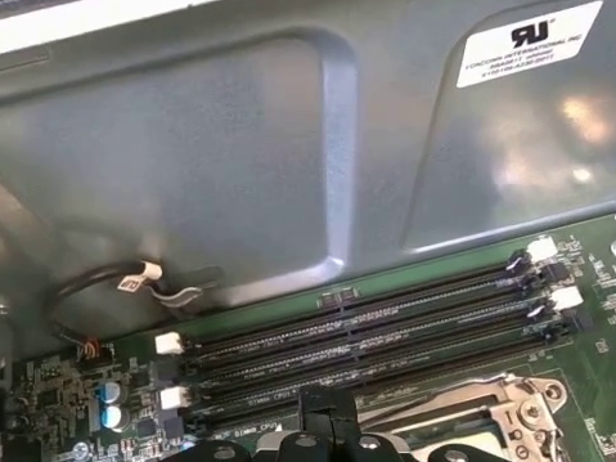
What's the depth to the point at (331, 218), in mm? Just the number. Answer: 172
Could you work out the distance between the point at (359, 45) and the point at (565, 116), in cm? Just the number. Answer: 7.7
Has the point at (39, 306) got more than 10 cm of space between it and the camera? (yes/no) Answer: yes
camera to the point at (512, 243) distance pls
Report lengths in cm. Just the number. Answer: 21.2
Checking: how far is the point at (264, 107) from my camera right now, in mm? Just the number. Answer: 117
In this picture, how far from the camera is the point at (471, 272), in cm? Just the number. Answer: 20.8
